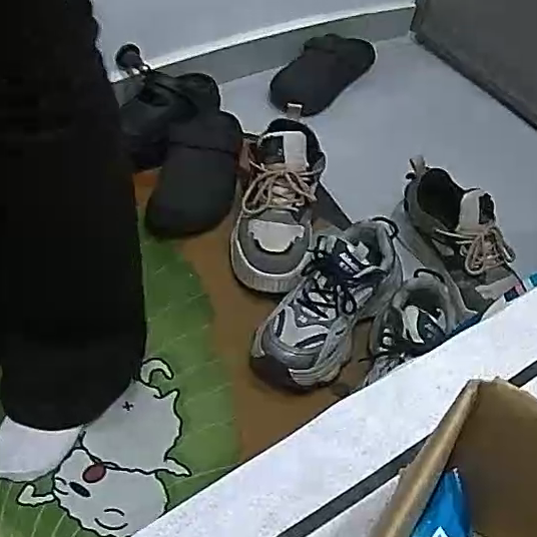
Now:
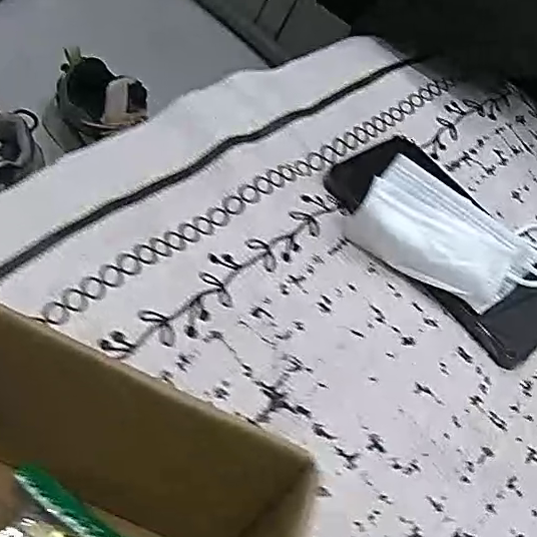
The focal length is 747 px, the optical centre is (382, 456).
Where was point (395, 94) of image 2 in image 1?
out of view
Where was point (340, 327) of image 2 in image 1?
out of view
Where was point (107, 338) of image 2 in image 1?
out of view
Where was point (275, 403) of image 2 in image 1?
out of view
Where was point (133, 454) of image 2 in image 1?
out of view
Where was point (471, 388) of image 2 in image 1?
out of view
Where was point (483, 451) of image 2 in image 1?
out of view
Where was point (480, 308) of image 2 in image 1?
out of view
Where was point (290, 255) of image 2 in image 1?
out of view
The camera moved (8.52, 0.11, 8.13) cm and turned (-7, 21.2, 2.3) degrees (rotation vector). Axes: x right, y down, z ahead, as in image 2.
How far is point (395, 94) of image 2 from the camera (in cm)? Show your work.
In image 1: out of view, so can't triangulate
Depth ~ 46.2 cm
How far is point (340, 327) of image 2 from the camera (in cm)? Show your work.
In image 1: out of view, so can't triangulate
Depth ~ 37.2 cm
